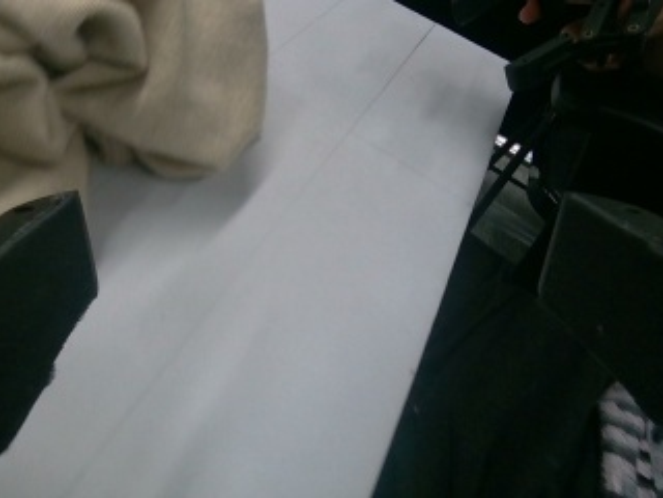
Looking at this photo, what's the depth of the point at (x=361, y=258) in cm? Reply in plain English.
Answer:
Close to 27.5 cm.
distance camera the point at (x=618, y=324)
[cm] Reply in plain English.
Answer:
About 7.7 cm.
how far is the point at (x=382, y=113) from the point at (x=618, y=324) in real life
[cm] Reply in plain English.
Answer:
Just about 32.4 cm.
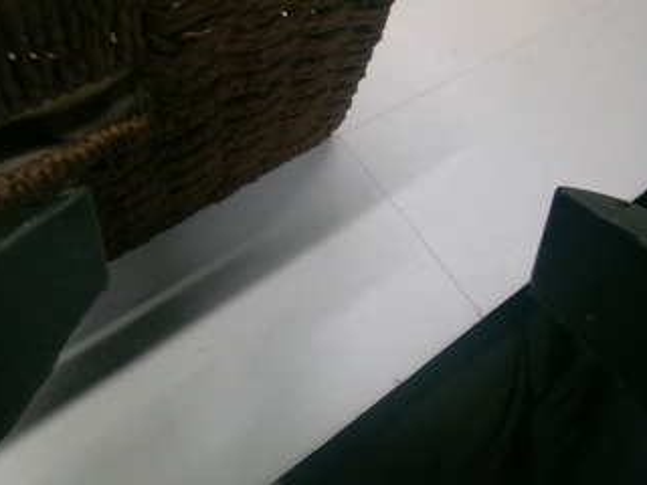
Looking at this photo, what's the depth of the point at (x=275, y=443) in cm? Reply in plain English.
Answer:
Close to 15.4 cm.
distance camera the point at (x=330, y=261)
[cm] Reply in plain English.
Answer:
About 18.7 cm.
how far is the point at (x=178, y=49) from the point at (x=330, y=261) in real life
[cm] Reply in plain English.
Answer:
Just about 10.9 cm.
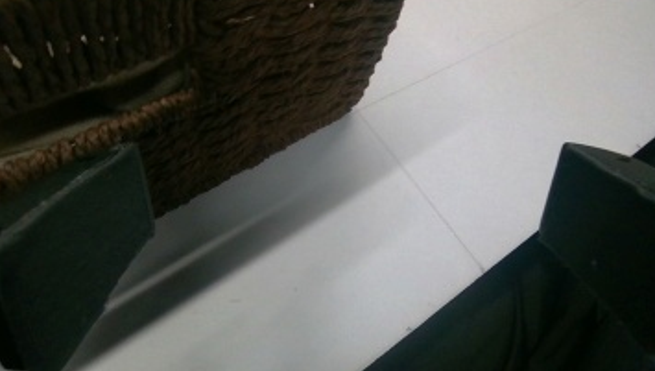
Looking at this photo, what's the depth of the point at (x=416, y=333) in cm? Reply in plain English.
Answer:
Close to 17.9 cm.
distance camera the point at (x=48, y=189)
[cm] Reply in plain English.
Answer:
About 6.3 cm.
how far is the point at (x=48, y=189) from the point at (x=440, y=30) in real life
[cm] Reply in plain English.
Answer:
Just about 25.5 cm.
